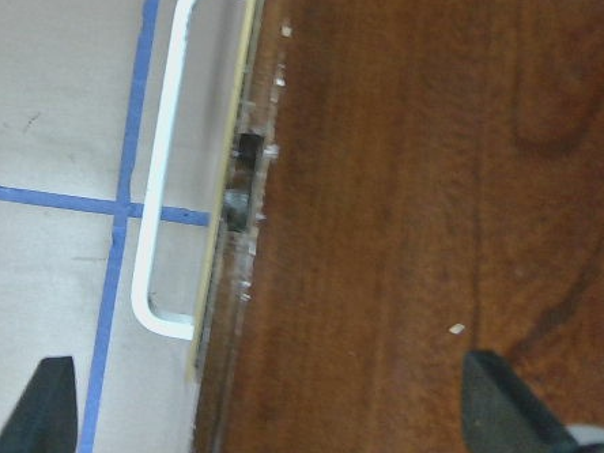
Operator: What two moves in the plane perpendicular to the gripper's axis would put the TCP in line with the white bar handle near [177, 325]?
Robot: left 3.1 cm, down 4.2 cm
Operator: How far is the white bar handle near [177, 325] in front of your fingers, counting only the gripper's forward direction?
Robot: ~12.7 cm
